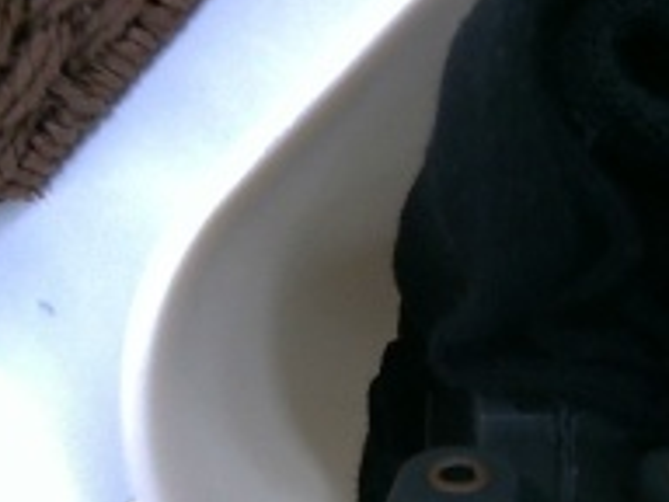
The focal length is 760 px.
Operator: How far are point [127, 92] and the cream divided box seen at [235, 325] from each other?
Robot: 10.1cm
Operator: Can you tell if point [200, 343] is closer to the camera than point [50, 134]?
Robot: yes
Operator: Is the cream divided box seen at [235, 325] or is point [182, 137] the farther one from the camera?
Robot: point [182, 137]
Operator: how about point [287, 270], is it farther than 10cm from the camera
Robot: no
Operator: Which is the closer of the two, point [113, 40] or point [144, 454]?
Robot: point [144, 454]
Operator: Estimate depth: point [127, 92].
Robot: 16.5cm
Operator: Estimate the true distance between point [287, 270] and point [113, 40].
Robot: 9.1cm
